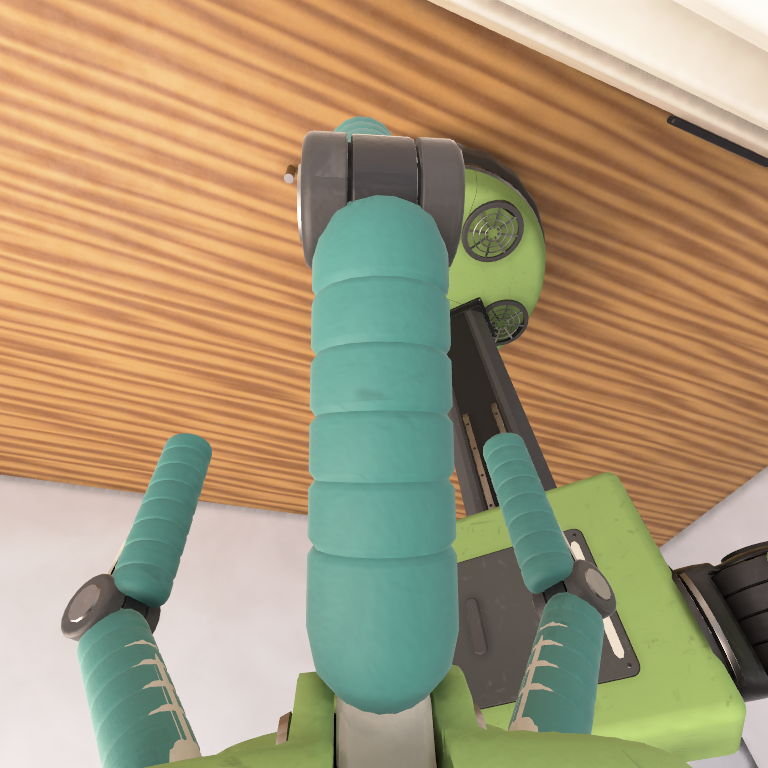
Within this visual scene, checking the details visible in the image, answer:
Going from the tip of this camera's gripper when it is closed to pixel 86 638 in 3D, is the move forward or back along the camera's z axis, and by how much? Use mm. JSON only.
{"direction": "back", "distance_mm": 34}

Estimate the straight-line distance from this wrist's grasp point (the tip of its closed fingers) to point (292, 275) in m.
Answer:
1.244

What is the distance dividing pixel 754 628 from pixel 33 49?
146.6 cm

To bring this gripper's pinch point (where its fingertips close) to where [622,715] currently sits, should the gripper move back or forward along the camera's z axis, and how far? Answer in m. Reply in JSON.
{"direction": "forward", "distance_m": 0.228}

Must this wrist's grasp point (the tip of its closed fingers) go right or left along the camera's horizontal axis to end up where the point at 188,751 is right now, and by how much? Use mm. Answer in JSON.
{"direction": "left", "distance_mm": 24}

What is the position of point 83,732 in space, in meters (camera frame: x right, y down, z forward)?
(-0.856, 0.993, 1.314)

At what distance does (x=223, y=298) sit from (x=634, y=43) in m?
1.142

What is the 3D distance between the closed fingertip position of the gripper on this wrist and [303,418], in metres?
1.582

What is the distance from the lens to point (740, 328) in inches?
60.93

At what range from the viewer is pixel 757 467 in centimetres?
207.7

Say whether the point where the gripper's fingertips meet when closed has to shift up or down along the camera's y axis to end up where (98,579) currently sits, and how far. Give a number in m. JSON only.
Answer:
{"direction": "down", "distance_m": 0.048}

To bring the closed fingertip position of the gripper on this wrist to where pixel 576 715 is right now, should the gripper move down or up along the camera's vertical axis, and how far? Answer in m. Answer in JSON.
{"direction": "down", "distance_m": 0.063}

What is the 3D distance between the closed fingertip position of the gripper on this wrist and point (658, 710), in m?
0.399

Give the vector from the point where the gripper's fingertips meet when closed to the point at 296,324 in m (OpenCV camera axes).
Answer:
(-0.260, -0.180, 1.287)

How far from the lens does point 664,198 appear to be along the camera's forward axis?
1.238 m

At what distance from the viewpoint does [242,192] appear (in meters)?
1.154

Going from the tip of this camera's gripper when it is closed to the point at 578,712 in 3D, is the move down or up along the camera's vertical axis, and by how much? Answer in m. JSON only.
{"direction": "down", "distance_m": 0.063}

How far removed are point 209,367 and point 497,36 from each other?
118.2 centimetres

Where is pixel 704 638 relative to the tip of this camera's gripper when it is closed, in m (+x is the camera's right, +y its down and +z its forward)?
(0.266, 0.207, 0.239)

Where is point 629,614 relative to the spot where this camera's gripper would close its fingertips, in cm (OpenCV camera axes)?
(22.2, 20.3, 27.0)
